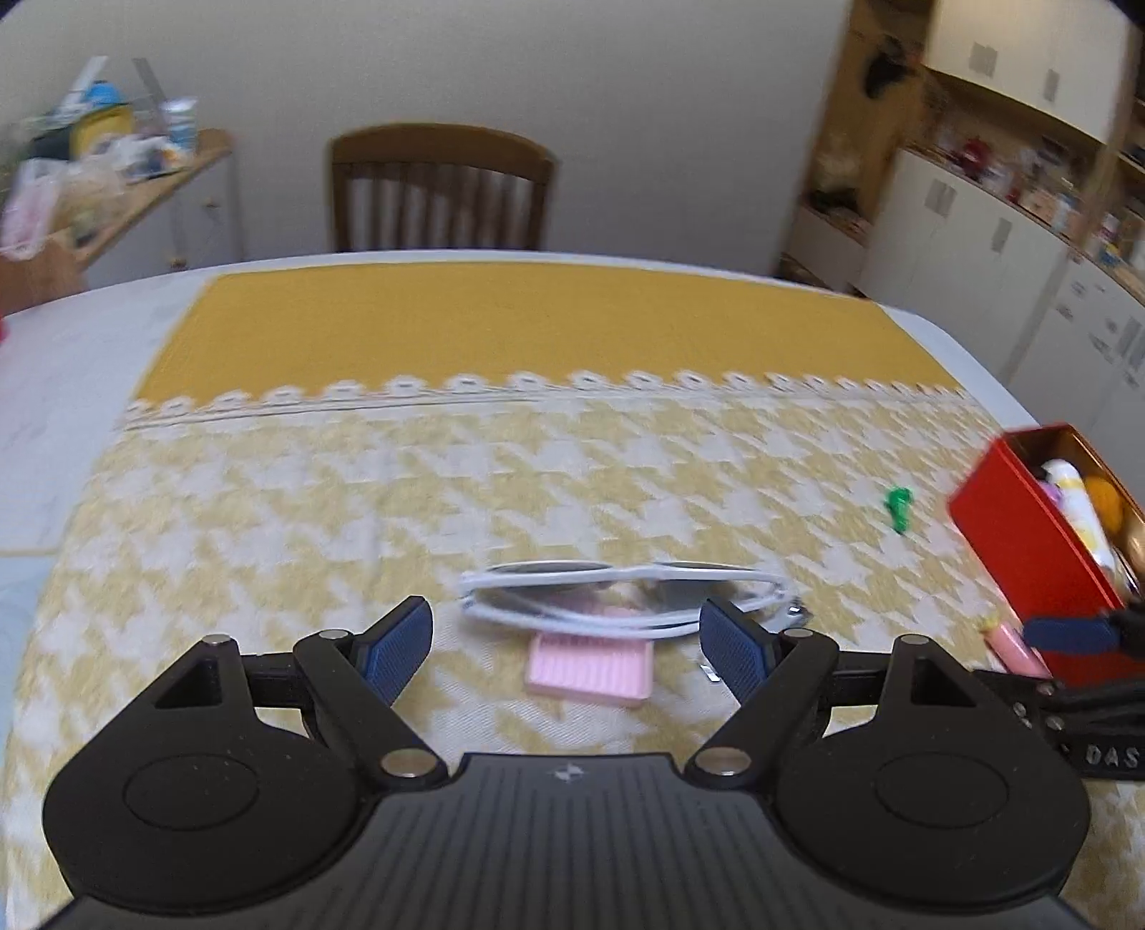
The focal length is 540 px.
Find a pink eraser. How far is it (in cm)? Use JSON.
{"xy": [591, 666], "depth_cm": 18.2}
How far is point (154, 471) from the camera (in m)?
0.21
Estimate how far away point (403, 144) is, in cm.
81.6
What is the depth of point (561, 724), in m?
0.17
